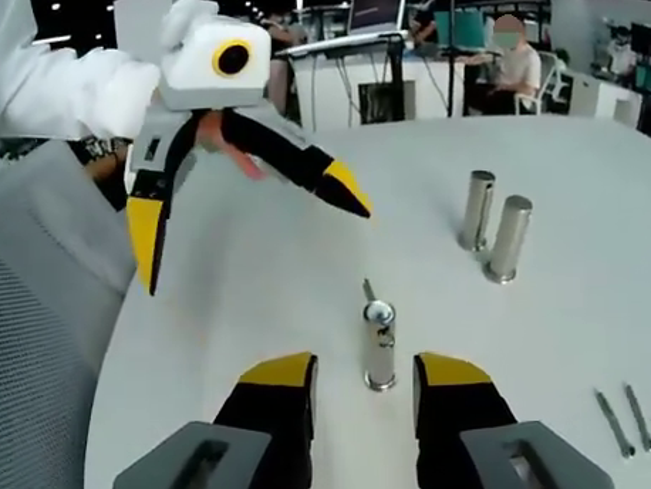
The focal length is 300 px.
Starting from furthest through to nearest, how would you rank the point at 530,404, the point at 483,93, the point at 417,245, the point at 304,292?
1. the point at 483,93
2. the point at 417,245
3. the point at 304,292
4. the point at 530,404

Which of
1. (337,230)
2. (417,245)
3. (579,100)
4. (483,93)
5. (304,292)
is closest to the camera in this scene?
(304,292)

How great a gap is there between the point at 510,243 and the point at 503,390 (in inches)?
3.75

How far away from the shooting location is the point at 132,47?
2800 mm

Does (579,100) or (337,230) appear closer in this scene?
(337,230)

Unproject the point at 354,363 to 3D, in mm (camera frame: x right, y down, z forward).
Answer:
(16, 69, 166)

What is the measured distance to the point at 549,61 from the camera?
6.568 ft

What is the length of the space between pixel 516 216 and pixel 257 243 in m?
0.213

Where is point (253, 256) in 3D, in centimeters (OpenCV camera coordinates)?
(-6.2, 1.1, 25.7)

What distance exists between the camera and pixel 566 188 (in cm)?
28.4

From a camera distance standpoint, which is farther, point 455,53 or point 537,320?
point 455,53

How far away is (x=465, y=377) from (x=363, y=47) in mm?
667

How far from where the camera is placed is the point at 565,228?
22.8 cm

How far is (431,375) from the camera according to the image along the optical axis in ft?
0.299

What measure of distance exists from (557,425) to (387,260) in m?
0.173

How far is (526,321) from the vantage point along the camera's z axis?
0.163 metres

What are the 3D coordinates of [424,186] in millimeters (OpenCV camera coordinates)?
(109, -63, 319)

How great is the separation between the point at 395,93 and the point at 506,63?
4.870 ft

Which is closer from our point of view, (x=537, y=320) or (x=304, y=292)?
(x=537, y=320)

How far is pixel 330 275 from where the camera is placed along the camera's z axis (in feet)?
0.752

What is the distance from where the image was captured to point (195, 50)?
0.475 feet

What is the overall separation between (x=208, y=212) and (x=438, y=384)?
1.023 ft

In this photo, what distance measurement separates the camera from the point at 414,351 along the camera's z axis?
166 mm
